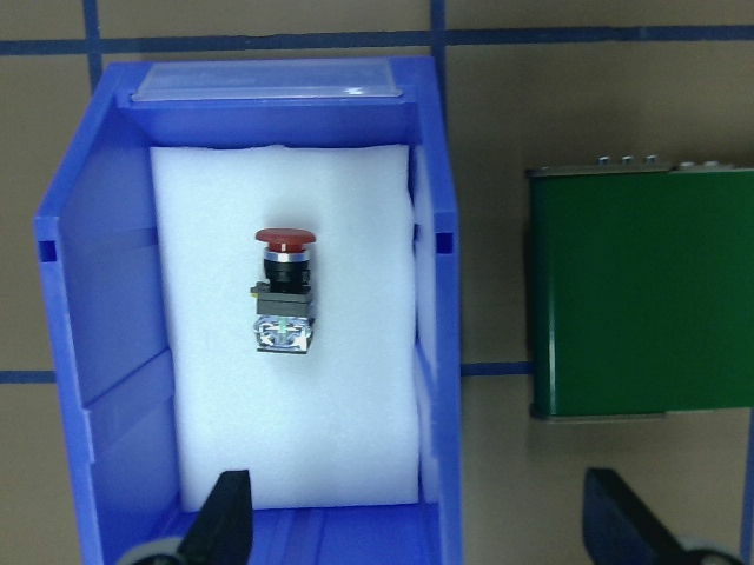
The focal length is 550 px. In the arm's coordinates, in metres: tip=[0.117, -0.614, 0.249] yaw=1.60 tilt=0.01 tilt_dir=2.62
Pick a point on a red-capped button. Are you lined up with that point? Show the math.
Red-capped button: at (284, 240)
Spot straight below the gripper: (399, 335)
Error right in the image ≈ -0.070 m
Error up in the image ≈ 0.067 m
Image right, in the arm's axes = (cos(yaw), sin(yaw)) = (cos(1.60), sin(1.60)) = (-0.029, 1.000)
Image up, in the arm's axes = (-sin(yaw), cos(yaw)) = (-1.000, -0.029)
Move = error right × image right + error up × image up = -0.070 × (-0.029, 1.000) + 0.067 × (-1.000, -0.029) = (-0.065, -0.072) m
Goal = tip + move = (0.117, -0.614) + (-0.065, -0.072) = (0.052, -0.686) m
Length of the move = √((-0.065)² + (-0.072)²) = 0.097 m
Lined up (within 0.02 m)? 0.097 ≥ 0.02, so no
